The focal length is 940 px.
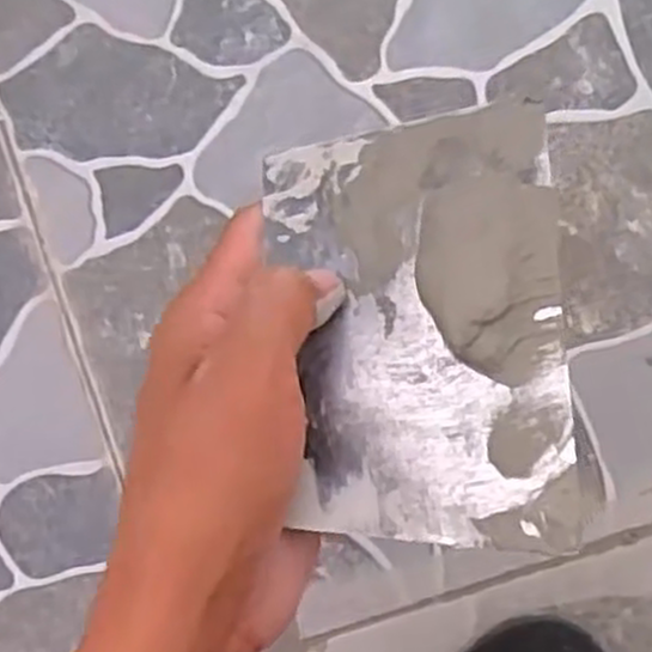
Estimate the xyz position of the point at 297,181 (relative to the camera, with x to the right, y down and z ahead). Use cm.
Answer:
(-1.0, -4.8, 31.0)

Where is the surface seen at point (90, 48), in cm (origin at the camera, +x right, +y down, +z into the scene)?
(-12.3, -14.5, 48.5)

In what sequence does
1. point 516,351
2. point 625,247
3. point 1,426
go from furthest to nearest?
point 1,426 > point 625,247 > point 516,351

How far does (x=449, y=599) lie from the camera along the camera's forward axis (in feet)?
1.540

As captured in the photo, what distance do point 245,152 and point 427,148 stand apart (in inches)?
7.38

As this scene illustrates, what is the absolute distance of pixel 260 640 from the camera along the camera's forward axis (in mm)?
273

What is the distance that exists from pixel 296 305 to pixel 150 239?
23.9 cm

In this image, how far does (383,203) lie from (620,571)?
256 millimetres

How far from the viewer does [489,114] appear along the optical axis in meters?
0.300

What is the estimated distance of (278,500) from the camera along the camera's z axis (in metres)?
0.256

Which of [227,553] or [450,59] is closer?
[227,553]

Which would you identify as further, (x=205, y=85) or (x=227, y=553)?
(x=205, y=85)

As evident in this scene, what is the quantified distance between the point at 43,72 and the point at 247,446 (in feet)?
1.053

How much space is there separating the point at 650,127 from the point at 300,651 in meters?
0.313

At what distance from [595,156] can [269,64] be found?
170 millimetres

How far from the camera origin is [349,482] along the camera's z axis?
27.5 centimetres

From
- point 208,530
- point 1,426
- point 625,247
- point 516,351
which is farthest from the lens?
point 1,426

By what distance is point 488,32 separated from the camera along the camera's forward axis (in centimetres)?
45.5

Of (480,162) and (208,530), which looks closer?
(208,530)

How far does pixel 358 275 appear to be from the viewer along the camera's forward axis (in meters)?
0.296

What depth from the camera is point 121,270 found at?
48.7 cm

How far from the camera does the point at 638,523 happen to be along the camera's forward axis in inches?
17.91

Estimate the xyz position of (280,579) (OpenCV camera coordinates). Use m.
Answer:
(-0.013, 0.073, 0.277)
